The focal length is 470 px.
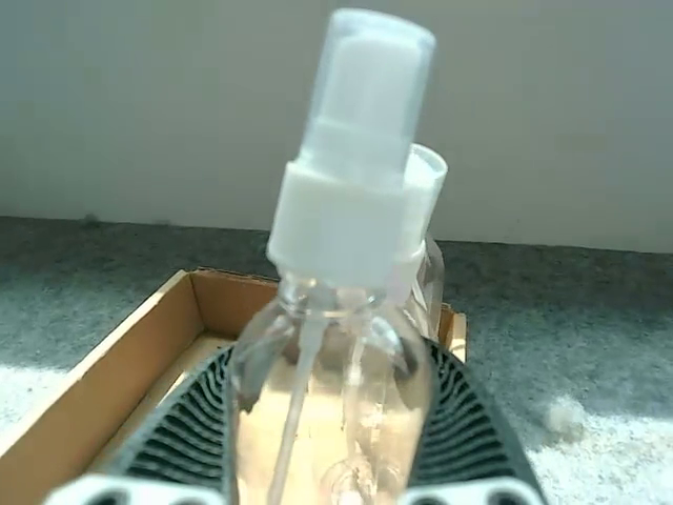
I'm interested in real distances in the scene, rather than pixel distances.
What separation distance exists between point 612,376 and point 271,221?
0.855 ft

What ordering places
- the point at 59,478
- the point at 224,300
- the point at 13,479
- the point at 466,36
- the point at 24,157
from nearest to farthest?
the point at 13,479, the point at 59,478, the point at 224,300, the point at 466,36, the point at 24,157

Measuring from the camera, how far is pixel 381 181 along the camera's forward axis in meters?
0.089

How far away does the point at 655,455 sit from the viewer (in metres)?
0.210

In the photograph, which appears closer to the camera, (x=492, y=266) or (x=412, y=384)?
(x=412, y=384)

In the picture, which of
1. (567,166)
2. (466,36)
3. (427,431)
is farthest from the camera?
(567,166)

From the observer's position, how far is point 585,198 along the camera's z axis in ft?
1.163

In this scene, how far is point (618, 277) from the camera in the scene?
33.7 cm

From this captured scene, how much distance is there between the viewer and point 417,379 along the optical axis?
10.2cm

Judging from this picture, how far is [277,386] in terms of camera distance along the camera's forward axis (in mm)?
97

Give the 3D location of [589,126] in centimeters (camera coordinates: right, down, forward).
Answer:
(16.7, -8.7, 32.9)

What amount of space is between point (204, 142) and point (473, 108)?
0.655 ft

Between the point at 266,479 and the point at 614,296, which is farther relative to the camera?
the point at 614,296

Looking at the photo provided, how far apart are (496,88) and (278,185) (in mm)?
174

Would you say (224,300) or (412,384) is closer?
(412,384)

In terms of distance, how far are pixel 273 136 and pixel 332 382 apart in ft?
0.935

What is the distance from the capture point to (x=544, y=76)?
1.038 ft

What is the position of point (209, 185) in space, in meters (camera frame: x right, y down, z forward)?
(-0.110, -0.054, 0.378)

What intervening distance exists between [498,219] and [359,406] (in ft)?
0.984

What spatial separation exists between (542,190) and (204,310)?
0.255 m

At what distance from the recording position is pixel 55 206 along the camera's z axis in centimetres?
40.0

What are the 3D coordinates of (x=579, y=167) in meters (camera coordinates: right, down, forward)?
(0.167, -0.062, 0.344)

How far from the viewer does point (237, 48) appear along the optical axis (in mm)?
325
